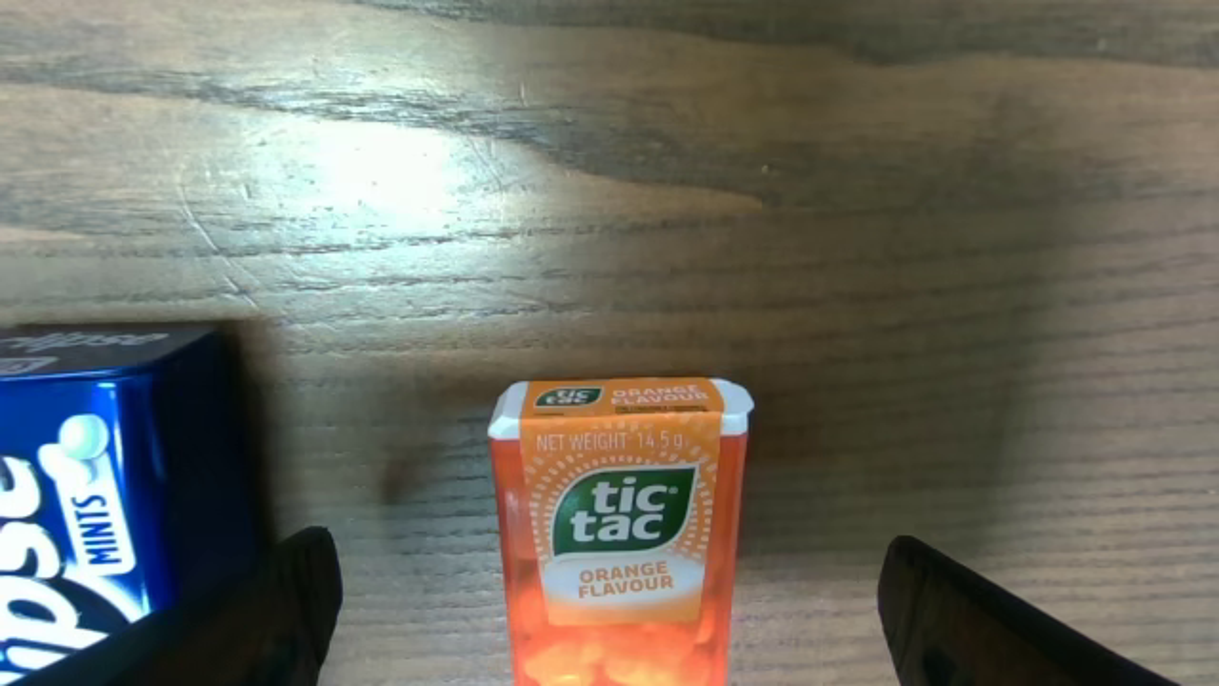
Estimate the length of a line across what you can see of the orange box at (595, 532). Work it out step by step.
Actual size ≈ 3.4 cm
Opposite edges: (501, 532), (736, 532)
Size in the image = 736 - 501 = 235 px
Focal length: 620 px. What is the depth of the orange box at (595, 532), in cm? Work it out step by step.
Distance from the camera = focal length · actual size / size in the image = 620 · 3.4 / 235 = 9.0 cm
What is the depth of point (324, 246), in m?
0.093
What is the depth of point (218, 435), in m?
0.094
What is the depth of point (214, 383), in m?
0.093
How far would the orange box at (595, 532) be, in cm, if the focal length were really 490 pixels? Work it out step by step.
Distance from the camera = focal length · actual size / size in the image = 490 · 3.4 / 235 = 7.1 cm
